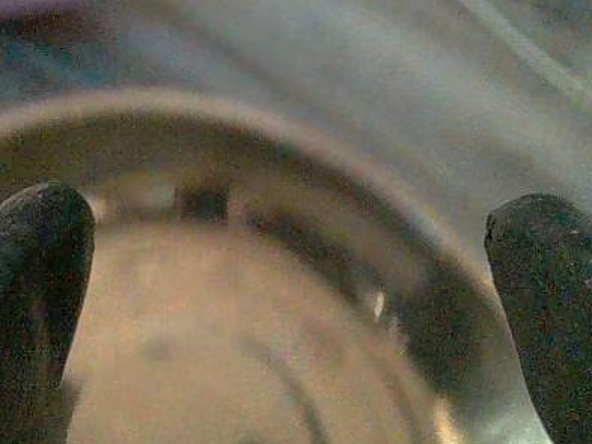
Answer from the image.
the spot at pixel (280, 416) distance from lens: 138 mm
extra depth of the spot at pixel (396, 113) over the spot at pixel (369, 348): 66 mm
depth reading for the spot at pixel (496, 158): 234 mm
